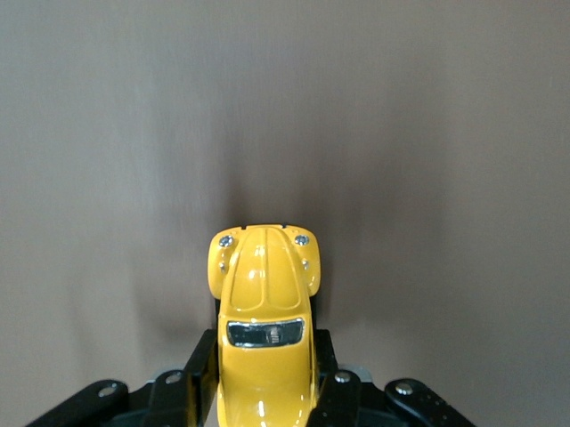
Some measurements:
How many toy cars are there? There is one toy car.
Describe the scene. A shiny yellow toy car, shaped like a Beetle, is held between two black gripper fingers at the bottom of the view. Behind it is a plain grey surface with soft, blurry shadows or reflections.
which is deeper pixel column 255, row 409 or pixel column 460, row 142 I think pixel column 460, row 142.
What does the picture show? A black gripper holds a yellow toy car in front of a plain grey surface.
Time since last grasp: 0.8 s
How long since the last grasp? 0.8 seconds
